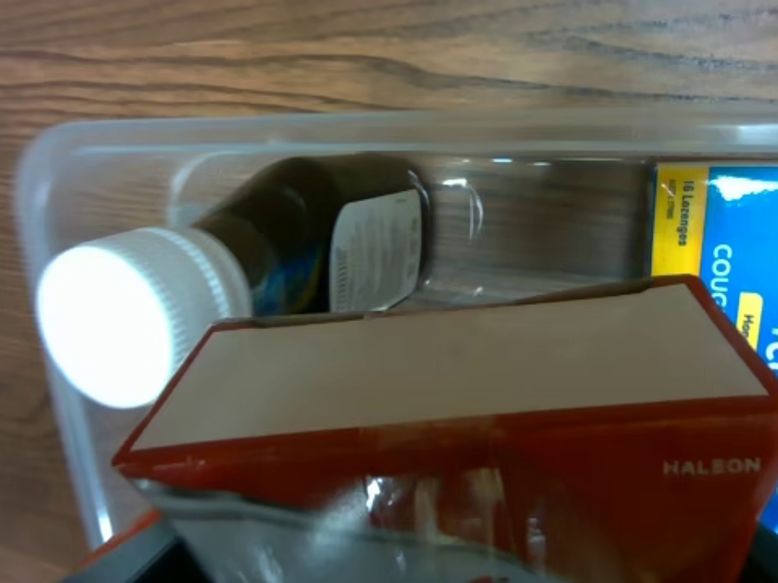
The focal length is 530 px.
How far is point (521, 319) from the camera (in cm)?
6.6
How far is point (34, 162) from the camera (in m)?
0.233
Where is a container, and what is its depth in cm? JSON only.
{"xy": [535, 177], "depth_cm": 17.4}
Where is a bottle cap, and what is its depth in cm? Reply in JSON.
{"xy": [136, 290], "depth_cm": 8.3}
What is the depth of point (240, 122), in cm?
19.9
